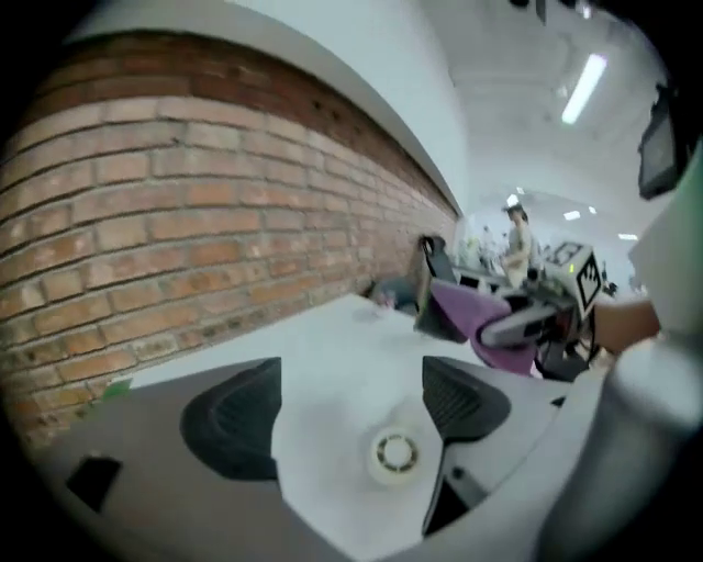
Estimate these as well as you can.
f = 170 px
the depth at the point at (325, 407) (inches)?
Approx. 9.1 inches.

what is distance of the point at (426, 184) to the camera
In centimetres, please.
Approx. 112.3 centimetres.

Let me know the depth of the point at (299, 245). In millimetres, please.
Approx. 451 millimetres.

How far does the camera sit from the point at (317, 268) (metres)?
Approx. 0.524 metres.

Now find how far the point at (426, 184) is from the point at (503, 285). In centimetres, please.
Approx. 102.9 centimetres.

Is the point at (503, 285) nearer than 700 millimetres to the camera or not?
No.

